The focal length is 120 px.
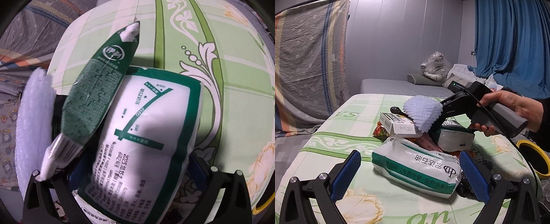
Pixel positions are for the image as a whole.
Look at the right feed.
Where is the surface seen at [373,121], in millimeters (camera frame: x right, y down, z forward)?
(-133, 33, 401)

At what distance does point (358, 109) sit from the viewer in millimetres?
473

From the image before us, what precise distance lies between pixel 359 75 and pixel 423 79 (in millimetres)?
1035

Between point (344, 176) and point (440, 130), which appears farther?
point (440, 130)

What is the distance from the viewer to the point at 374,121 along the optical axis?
1.330 ft

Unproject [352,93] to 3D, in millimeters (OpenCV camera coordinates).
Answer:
(-963, -306, 1780)

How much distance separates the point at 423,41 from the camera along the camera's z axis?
192.7cm

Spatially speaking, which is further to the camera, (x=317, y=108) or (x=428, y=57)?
(x=428, y=57)

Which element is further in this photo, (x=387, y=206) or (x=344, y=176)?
(x=387, y=206)

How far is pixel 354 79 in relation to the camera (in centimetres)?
170.9

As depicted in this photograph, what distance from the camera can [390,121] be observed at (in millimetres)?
249

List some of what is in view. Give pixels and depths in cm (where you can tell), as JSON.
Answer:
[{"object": "orange snack wrapper", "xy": [379, 131], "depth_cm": 31.4}, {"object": "grey bed", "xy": [390, 86]}, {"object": "yellow-rimmed bin", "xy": [535, 159]}, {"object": "green flowered table", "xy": [363, 205], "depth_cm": 14.0}, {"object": "white box", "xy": [397, 124], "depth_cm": 23.7}, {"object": "striped sheet", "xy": [302, 56]}]

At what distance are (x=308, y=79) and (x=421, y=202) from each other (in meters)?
1.50

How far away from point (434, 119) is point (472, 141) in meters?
0.10

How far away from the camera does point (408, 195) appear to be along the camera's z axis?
173 millimetres

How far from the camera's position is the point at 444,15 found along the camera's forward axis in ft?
6.02

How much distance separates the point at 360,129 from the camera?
346mm

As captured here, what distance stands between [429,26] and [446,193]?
2.42 m
